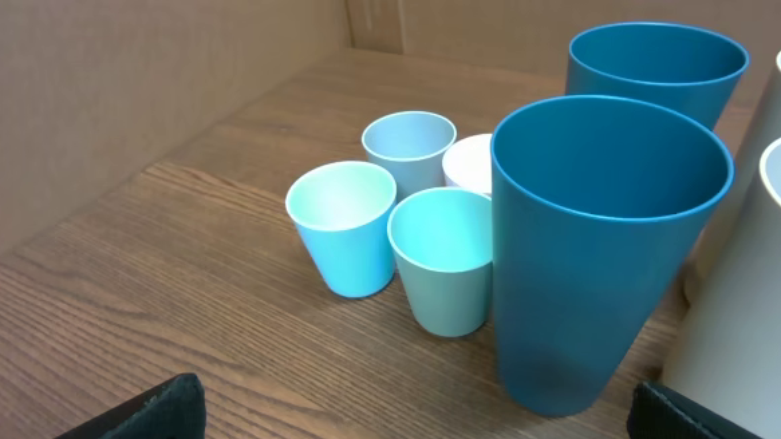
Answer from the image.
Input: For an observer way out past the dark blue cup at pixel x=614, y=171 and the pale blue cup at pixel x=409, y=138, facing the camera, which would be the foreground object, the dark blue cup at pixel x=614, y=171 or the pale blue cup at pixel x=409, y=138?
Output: the pale blue cup
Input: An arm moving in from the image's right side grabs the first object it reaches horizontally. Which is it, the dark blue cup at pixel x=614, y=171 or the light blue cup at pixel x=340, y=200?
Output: the dark blue cup
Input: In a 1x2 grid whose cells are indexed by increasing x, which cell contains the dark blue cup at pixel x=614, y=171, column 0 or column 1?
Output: column 1
